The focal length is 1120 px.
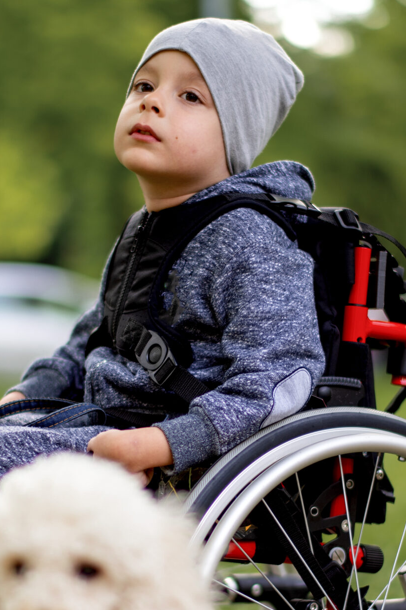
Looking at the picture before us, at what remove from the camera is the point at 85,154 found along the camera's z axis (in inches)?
587

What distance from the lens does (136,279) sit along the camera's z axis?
8.34ft

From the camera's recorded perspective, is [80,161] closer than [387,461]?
No

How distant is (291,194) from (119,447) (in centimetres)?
81

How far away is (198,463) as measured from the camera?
2210mm

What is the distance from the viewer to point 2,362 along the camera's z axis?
15.0 m

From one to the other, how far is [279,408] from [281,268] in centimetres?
32

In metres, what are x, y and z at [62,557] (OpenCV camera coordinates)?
(-0.20, 0.35, 1.53)

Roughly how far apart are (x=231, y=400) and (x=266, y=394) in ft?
0.24

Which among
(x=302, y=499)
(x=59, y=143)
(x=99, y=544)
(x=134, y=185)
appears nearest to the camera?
(x=99, y=544)

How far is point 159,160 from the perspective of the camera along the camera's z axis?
2.47 m

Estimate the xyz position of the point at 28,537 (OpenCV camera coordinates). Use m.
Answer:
(-0.24, 0.32, 1.54)

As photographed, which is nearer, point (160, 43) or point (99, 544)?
point (99, 544)

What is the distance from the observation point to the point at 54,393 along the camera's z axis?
274 centimetres

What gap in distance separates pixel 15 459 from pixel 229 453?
42cm

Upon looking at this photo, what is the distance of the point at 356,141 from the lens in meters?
17.7

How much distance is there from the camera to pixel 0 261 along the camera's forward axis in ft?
96.0

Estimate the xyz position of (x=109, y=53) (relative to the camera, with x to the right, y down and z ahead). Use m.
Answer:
(-1.05, -2.79, 12.81)

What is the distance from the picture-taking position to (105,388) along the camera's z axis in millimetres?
2486

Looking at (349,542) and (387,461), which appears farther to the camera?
(387,461)

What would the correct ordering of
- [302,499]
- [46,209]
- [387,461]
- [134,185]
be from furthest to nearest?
[46,209] → [134,185] → [387,461] → [302,499]

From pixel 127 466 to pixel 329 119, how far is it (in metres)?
16.2

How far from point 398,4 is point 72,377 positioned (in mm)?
12368
